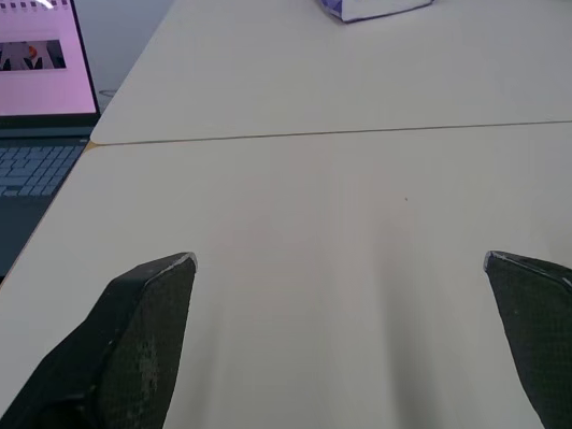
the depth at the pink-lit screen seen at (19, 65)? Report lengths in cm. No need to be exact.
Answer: Somewhere near 57 cm.
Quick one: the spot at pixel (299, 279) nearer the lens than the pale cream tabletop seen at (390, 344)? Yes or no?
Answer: no
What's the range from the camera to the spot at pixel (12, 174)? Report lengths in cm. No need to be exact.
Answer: Roughly 52 cm from the viewpoint.
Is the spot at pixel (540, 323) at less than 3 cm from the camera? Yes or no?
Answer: no
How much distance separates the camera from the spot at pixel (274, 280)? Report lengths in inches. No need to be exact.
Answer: The depth is 7 in.
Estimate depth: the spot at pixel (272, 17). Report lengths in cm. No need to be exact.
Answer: It's about 41 cm away.
